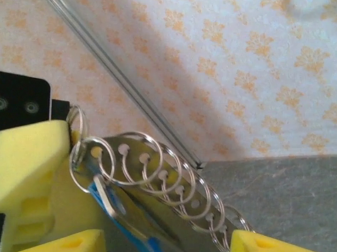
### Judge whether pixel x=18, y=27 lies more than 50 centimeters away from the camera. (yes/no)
Yes

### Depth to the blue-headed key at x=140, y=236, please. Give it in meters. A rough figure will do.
0.10 meters

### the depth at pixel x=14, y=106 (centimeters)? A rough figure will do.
17 centimeters

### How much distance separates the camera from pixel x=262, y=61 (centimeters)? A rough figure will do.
54 centimeters

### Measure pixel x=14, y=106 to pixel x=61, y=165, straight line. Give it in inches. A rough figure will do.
4 inches

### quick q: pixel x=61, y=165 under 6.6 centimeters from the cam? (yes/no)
No

